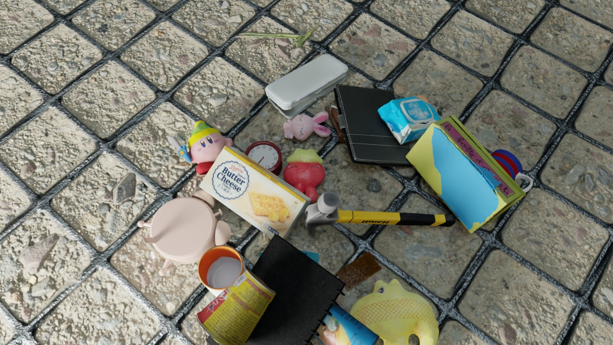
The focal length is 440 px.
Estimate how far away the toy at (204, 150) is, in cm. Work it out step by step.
Endpoints: (167, 135), (206, 173)
Actual span ≈ 12.0 cm
Span in the image = sqrt((206 - 167)^2 + (173 - 135)^2) = 54 px
Depth = focal length * actual span / span in the image = 440 * 12.0 / 54 = 97.8 cm
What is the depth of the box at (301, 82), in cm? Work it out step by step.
Endpoints: (273, 106), (341, 61)
Actual span ≈ 19.8 cm
Span in the image = sqrt((341 - 273)^2 + (106 - 61)^2) = 82 px
Depth = focal length * actual span / span in the image = 440 * 19.8 / 82 = 106.2 cm
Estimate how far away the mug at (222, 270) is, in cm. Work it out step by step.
Endpoints: (202, 283), (237, 250)
Actual span ≈ 9.1 cm
Span in the image = sqrt((237 - 202)^2 + (283 - 250)^2) = 48 px
Depth = focal length * actual span / span in the image = 440 * 9.1 / 48 = 83.4 cm
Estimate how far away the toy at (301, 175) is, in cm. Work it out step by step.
Endpoints: (312, 149), (312, 203)
Actual span ≈ 11.8 cm
Span in the image = 203 - 149 = 54 px
Depth = focal length * actual span / span in the image = 440 * 11.8 / 54 = 96.1 cm
